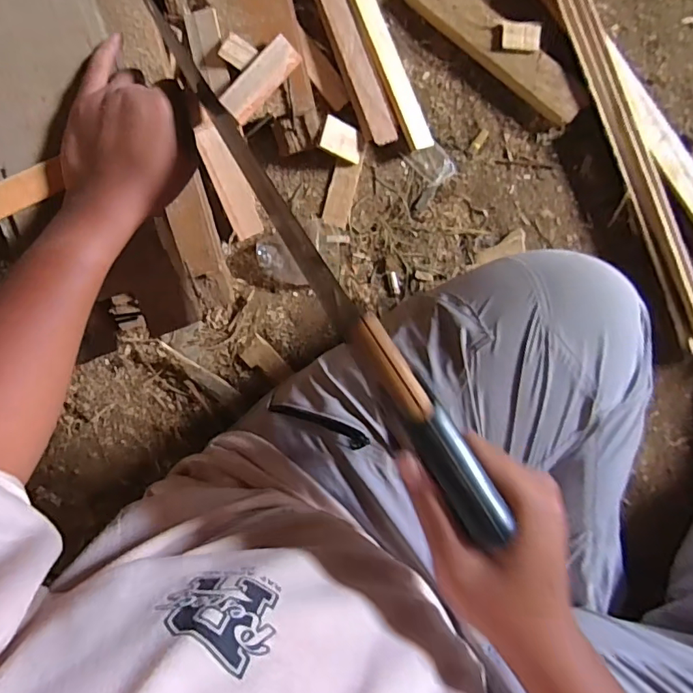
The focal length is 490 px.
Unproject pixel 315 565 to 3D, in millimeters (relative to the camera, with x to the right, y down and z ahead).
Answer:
(-24, 132, 325)

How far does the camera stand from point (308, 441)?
1.518 ft

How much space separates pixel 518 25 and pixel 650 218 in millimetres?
278

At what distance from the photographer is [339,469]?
45.3 cm

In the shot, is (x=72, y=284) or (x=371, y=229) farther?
(x=371, y=229)

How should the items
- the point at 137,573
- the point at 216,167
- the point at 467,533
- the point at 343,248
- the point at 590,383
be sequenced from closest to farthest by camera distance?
the point at 137,573
the point at 467,533
the point at 590,383
the point at 216,167
the point at 343,248

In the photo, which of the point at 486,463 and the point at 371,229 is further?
the point at 371,229

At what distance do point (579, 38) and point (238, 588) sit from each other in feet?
2.236

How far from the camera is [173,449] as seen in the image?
0.592 meters

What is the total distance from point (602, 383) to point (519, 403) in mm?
70

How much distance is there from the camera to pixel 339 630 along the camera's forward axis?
0.290 metres

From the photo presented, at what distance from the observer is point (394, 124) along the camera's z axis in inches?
22.45

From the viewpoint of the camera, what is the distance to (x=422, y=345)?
0.467 m

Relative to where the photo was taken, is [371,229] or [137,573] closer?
[137,573]

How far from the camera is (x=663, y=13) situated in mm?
630

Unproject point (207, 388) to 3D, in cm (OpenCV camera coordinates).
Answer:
(-17.1, 4.7, 58.0)

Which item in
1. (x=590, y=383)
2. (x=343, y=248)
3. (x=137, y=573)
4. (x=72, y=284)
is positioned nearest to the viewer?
(x=137, y=573)

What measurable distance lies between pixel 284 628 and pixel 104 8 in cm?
52.4

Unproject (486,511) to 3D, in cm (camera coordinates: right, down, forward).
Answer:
(7.3, 8.7, 30.2)

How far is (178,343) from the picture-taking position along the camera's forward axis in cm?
57.2

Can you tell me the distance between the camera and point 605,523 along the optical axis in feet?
1.865

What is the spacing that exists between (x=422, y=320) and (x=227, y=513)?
0.799 feet

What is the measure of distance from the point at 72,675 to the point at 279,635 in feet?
0.310
